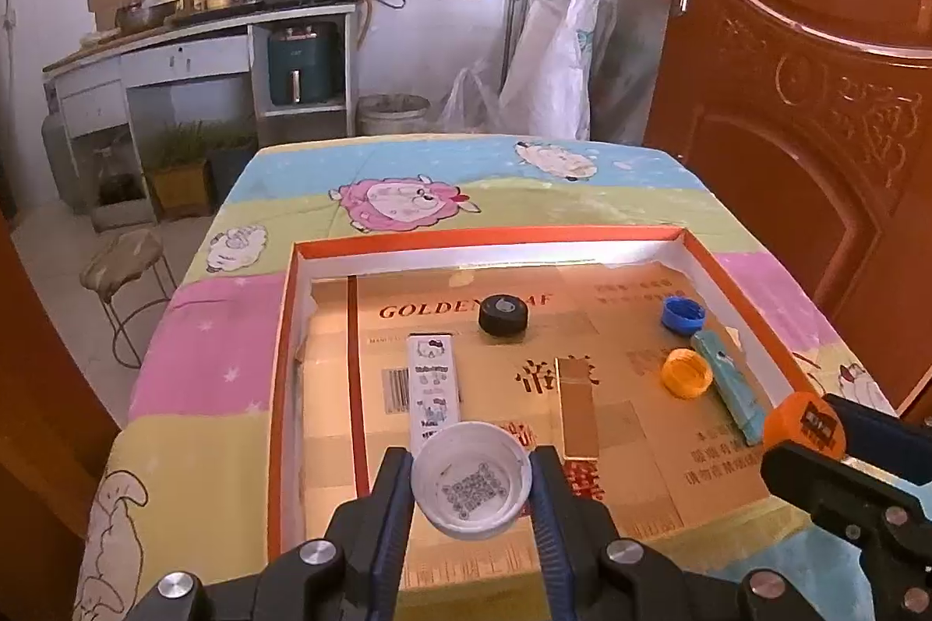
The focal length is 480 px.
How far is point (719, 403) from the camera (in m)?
0.262
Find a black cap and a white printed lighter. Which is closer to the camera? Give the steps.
Black cap: at (503, 315), depth ≈ 28.0 cm
White printed lighter: at (434, 389), depth ≈ 23.7 cm
Comparison: 23.7 < 28.0
Closer: white printed lighter
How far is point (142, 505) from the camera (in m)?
0.184
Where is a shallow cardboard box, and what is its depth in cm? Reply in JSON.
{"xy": [286, 339], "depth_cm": 24.7}
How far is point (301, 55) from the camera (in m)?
1.342
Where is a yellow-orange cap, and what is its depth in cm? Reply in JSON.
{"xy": [686, 374], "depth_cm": 26.3}
